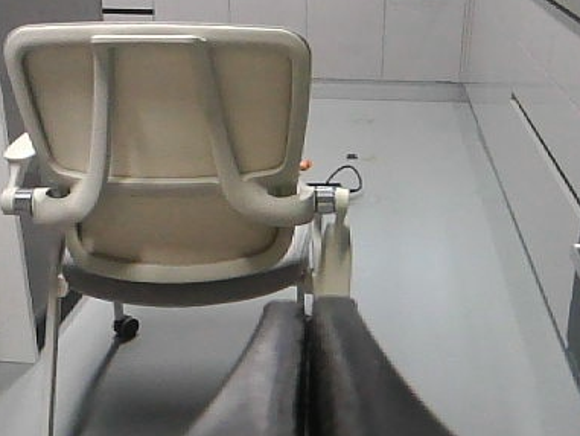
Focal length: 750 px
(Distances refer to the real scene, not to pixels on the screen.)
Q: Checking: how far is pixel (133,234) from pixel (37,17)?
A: Straight line: 71 centimeters.
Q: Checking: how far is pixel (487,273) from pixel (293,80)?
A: Straight line: 121 centimeters.
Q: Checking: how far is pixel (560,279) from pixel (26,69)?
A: Straight line: 123 centimeters.
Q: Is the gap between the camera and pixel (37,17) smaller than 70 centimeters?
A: no
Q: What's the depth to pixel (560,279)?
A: About 171 centimeters.
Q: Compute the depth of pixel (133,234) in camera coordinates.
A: Estimated at 120 centimeters.
